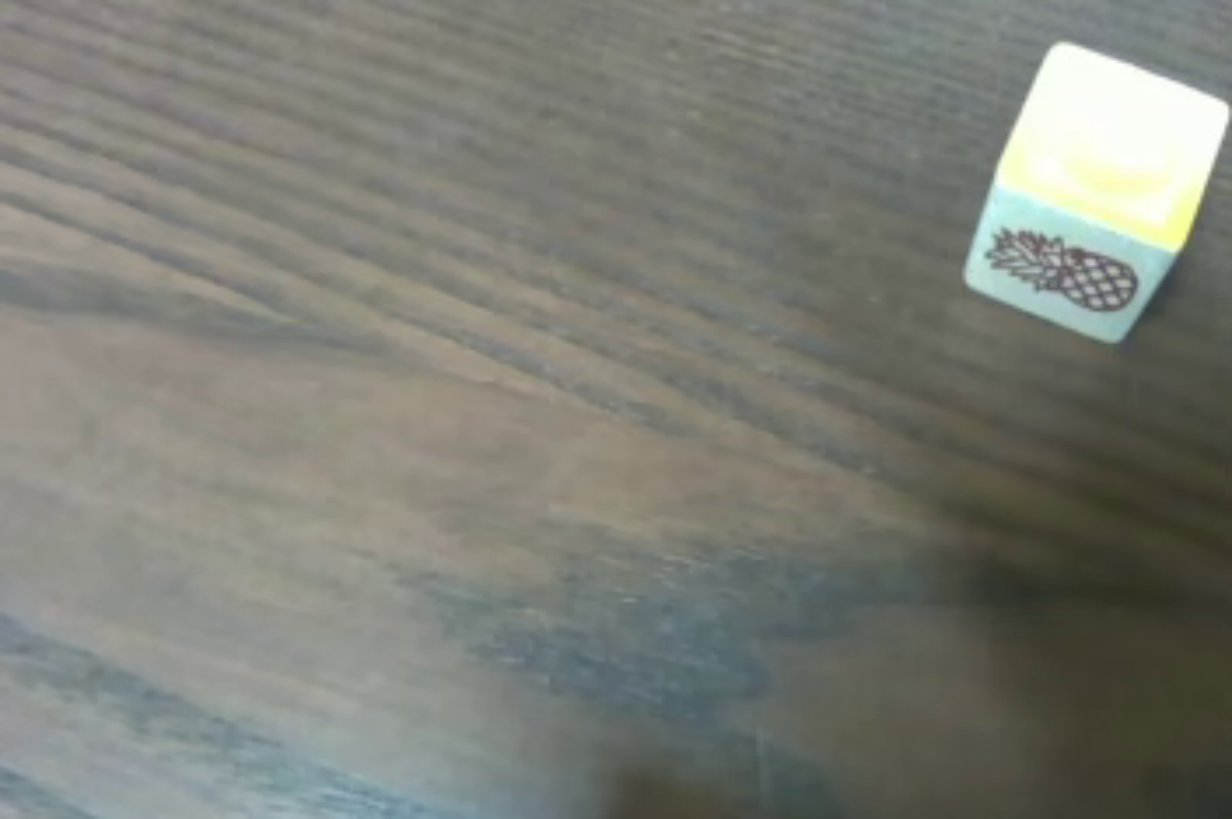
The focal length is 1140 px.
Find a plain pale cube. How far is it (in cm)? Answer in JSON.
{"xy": [1118, 131], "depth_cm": 17.1}
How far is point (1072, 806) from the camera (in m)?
0.172
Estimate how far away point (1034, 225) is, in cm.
17.5
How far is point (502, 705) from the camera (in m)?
0.174
